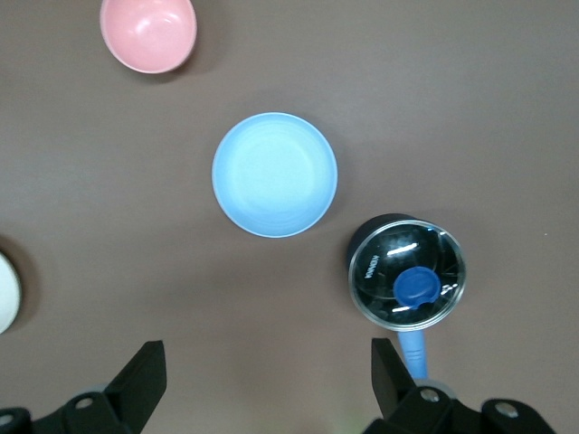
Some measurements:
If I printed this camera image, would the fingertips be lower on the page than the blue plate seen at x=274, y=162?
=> yes
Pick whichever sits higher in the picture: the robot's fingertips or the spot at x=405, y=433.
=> the robot's fingertips
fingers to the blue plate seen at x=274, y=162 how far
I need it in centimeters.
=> about 44.0 centimeters
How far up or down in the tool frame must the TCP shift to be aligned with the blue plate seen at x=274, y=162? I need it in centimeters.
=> up 10.3 centimeters
